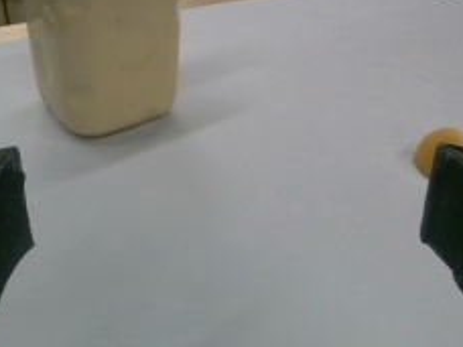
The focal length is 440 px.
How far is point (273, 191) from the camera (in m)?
0.255
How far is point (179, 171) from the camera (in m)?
0.267
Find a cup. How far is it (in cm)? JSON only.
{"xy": [100, 9], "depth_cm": 23.8}
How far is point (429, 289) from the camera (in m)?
0.203
